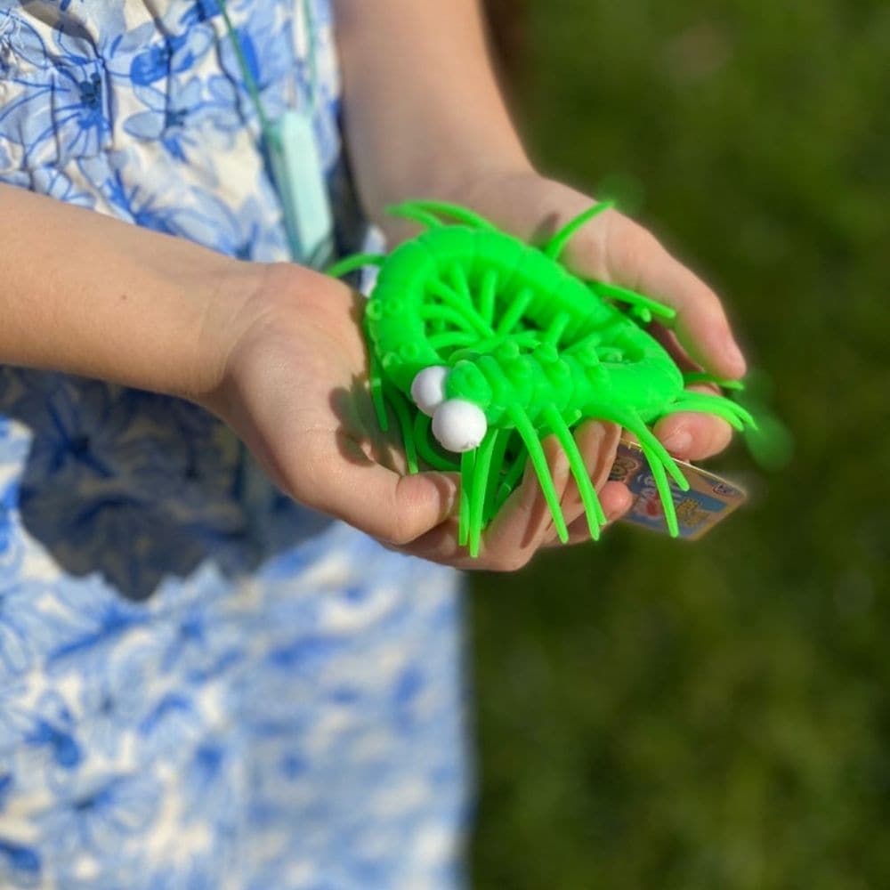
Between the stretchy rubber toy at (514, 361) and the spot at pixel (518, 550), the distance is 6 centimetres.
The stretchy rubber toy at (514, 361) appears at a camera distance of 47 centimetres.
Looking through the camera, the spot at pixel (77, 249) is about 50 centimetres away.
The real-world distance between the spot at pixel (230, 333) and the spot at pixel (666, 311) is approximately 14 centimetres.
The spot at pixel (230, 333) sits 50 centimetres from the camera.
